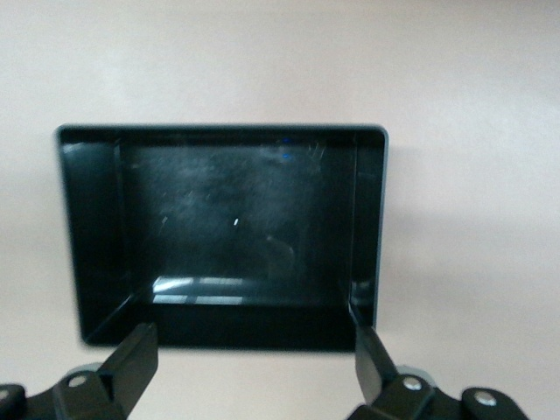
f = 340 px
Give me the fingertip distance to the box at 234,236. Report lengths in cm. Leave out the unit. 28.8
